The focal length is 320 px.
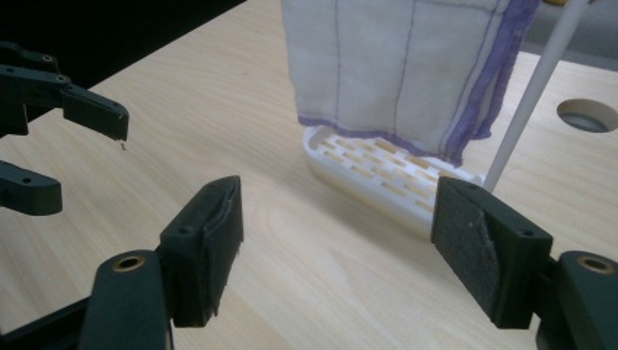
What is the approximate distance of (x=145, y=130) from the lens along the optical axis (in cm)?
37.7

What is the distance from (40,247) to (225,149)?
189 mm

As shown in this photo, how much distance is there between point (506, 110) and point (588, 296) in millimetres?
316

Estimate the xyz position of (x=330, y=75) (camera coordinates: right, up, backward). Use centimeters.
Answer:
(1.3, 6.1, -19.5)

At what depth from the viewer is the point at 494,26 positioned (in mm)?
130

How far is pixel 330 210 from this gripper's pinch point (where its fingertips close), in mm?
159

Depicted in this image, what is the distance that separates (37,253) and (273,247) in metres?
0.22

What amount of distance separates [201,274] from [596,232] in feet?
0.92

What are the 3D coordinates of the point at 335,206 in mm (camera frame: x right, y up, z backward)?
(24, -27, -272)

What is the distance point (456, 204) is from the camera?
87mm

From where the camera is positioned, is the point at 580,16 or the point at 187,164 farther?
the point at 187,164

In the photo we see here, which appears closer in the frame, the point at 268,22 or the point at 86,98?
the point at 86,98

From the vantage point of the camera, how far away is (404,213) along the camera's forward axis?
0.24m

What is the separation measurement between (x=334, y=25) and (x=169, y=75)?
1.167 ft

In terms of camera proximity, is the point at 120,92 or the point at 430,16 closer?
the point at 430,16

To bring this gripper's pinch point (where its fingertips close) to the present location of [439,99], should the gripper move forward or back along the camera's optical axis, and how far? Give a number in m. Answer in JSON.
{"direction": "forward", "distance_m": 0.051}

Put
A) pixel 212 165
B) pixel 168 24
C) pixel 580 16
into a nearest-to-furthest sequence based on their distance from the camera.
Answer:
pixel 580 16
pixel 212 165
pixel 168 24

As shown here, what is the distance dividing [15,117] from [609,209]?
41.7 centimetres

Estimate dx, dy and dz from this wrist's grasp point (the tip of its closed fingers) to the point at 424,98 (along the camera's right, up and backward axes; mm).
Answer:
(53, 47, -54)

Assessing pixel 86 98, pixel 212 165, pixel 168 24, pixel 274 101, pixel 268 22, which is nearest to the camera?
pixel 86 98

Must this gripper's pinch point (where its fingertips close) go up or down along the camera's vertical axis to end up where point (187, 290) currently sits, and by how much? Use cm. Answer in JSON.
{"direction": "down", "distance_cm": 1.8}

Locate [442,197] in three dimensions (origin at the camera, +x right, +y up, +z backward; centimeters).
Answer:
(4.1, -0.7, -9.6)

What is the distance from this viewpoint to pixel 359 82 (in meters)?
0.18

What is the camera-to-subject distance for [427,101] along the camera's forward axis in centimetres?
16.7

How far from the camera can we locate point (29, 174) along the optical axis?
0.15 m

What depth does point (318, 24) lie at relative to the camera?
178mm

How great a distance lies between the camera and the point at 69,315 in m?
0.06
